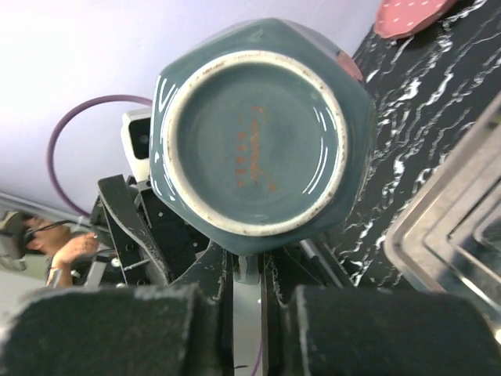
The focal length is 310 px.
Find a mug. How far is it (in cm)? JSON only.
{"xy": [263, 115], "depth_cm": 7.2}
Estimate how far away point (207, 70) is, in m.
0.07
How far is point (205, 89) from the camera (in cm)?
6.9
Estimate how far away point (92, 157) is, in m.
0.70
